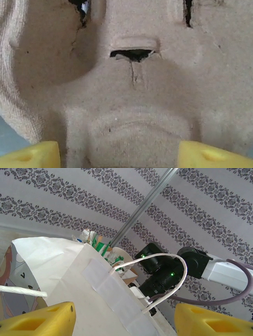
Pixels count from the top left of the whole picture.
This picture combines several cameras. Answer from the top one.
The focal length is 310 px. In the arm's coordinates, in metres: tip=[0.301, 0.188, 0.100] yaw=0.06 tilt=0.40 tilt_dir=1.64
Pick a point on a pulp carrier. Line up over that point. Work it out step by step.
Pulp carrier: at (140, 7)
Going straight down, the gripper lands at: (119, 153)
Gap right in the image: about 0.009 m
Gap up in the image: about 0.049 m
Image right, in the arm's axes = (cos(yaw), sin(yaw)) = (cos(0.06), sin(0.06)) = (0.998, 0.060)
Image up, in the arm's axes = (-sin(yaw), cos(yaw)) = (-0.060, 0.998)
Move = gap right * image right + gap up * image up = 0.009 * (0.998, 0.060) + 0.049 * (-0.060, 0.998) = (0.006, 0.049) m
Goal = tip + move = (0.301, 0.188) + (0.006, 0.049) = (0.307, 0.237) m
Length of the move = sqrt(0.006^2 + 0.049^2) = 0.049 m
Lined up already (within 0.02 m)? 0.049 >= 0.02, so no
